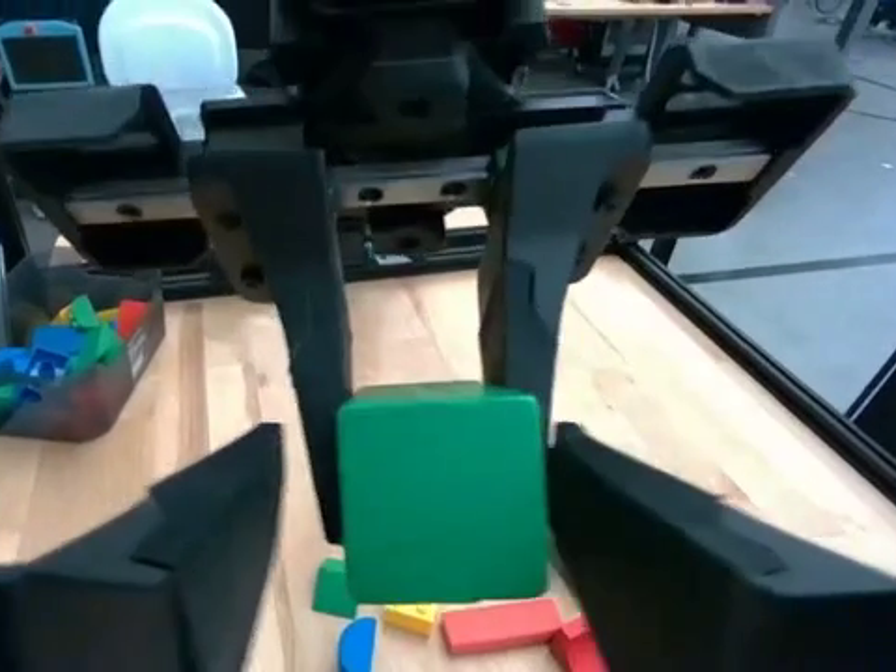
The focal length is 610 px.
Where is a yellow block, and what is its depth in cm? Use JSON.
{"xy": [413, 622], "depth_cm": 39.2}
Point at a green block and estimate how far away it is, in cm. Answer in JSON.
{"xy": [441, 439], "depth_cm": 8.9}
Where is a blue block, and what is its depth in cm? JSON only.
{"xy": [359, 637], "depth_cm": 37.3}
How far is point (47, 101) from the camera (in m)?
0.13
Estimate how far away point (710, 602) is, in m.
0.06
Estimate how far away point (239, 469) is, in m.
0.08
